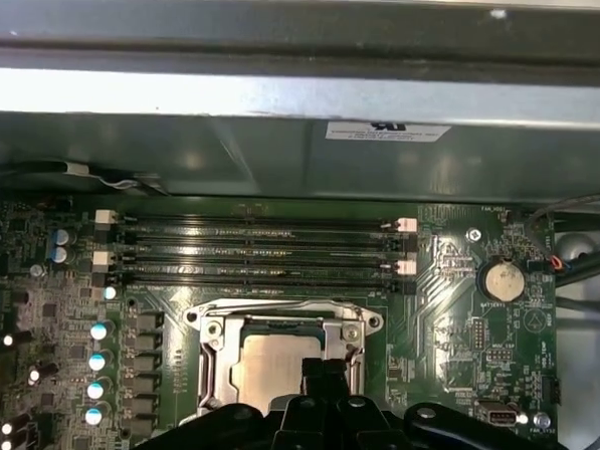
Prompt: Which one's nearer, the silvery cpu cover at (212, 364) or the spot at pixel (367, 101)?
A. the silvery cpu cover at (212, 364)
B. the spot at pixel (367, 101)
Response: B

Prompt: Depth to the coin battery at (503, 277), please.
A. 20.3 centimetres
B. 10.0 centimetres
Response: A

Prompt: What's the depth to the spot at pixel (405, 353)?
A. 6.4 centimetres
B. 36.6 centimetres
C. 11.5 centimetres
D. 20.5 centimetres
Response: D

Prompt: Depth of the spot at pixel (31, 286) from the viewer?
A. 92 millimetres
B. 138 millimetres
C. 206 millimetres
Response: C

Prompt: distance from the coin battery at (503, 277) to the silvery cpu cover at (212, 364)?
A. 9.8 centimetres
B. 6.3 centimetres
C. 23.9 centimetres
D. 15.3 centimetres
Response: D

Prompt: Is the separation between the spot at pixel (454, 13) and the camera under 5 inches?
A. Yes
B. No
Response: A

